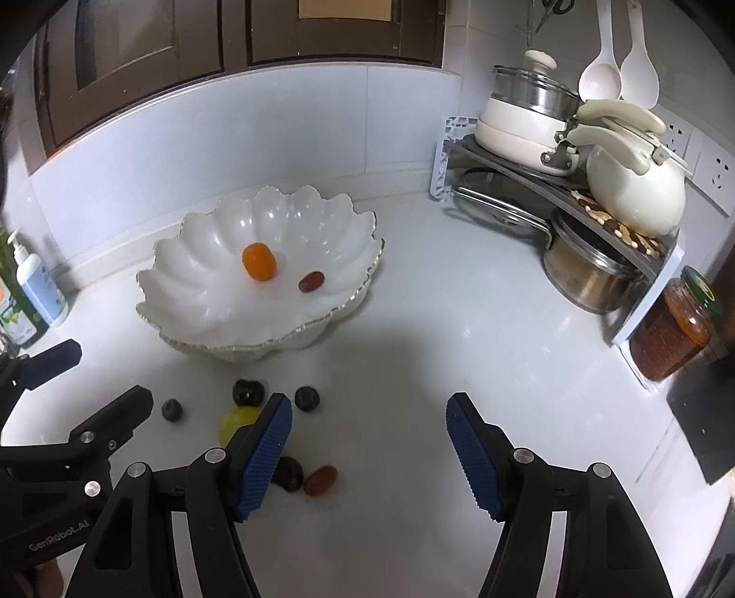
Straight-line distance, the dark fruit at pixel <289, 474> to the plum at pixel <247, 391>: eight centimetres.
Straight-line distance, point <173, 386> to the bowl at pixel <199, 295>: twelve centimetres.
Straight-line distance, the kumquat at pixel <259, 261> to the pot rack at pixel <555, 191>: thirty-eight centimetres.
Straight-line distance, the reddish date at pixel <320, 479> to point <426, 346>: seventeen centimetres.
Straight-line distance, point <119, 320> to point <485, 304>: forty-nine centimetres.
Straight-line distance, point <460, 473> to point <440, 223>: thirty-eight centimetres.
